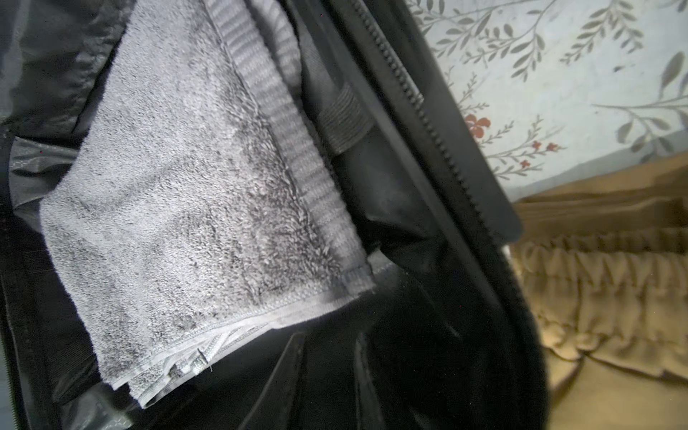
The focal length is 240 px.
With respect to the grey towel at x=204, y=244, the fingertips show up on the right side of the frame.
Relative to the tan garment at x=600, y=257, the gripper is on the left.
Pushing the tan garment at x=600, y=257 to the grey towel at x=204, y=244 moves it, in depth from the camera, farther
